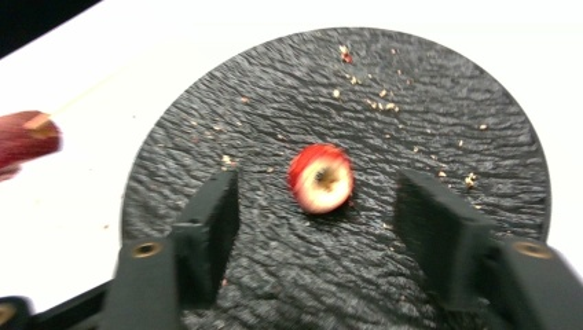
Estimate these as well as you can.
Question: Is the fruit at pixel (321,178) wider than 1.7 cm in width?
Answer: Yes.

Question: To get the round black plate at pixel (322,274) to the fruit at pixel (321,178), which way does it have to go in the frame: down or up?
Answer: Up.

